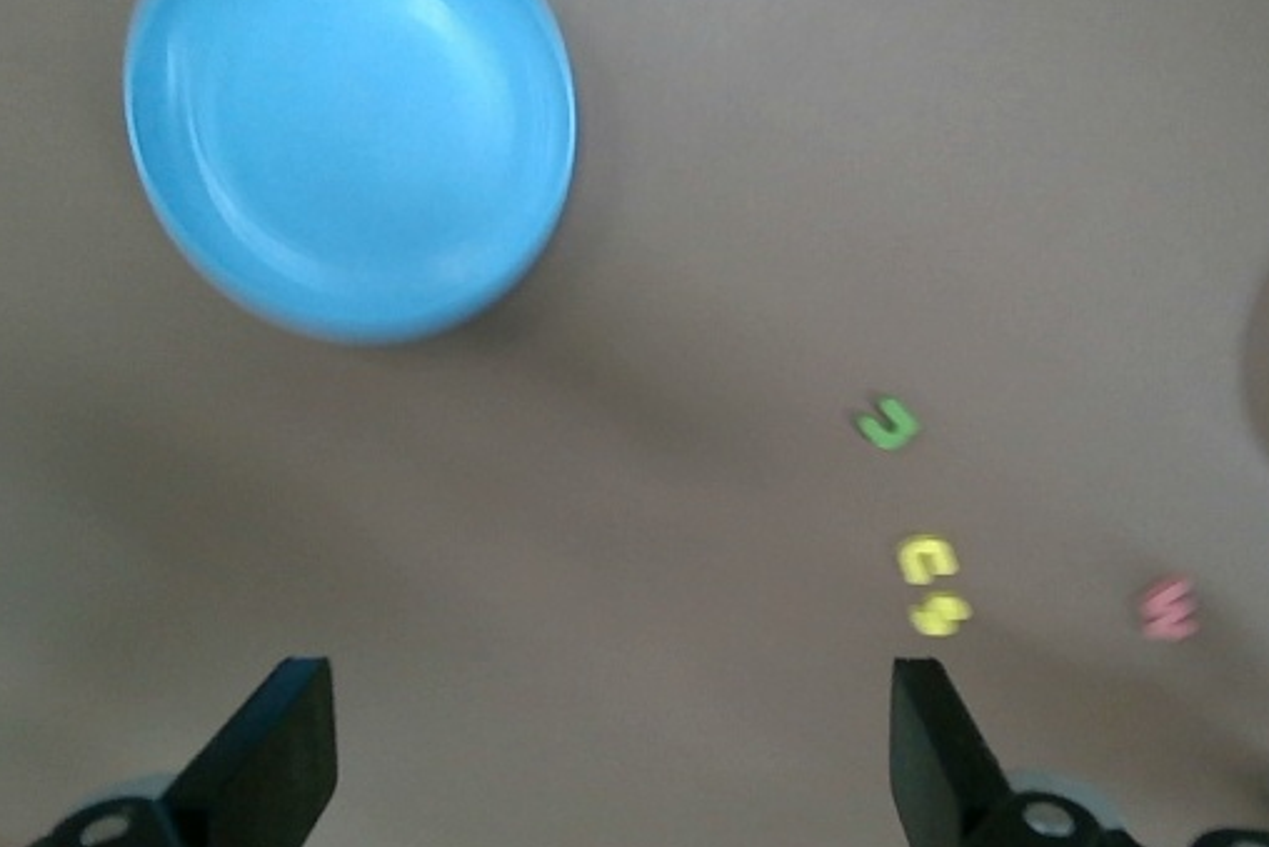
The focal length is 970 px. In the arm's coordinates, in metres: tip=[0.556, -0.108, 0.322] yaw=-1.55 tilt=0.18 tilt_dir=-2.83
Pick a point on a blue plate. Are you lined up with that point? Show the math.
Blue plate: pixel (353, 121)
Going straight down, the gripper lands at: (616, 266)
Offset right in the picture ≈ -0.119 m
Offset up in the picture ≈ 0.076 m
Picture right, in the arm's axes = (cos(yaw), sin(yaw)) = (cos(-1.55), sin(-1.55)) = (0.021, -1.000)
Picture up, in the arm's axes = (-sin(yaw), cos(yaw)) = (1.000, 0.021)
Move = offset right × picture right + offset up × picture up = -0.119 × (0.021, -1.000) + 0.076 × (1.000, 0.021) = (0.074, 0.121) m
Goal = tip + move = (0.556, -0.108) + (0.074, 0.121) = (0.630, 0.013) m
Distance to move = √(0.074² + 0.121²) = 0.142 m
Lined up (within 0.02 m)? 0.142 ≥ 0.02, so no
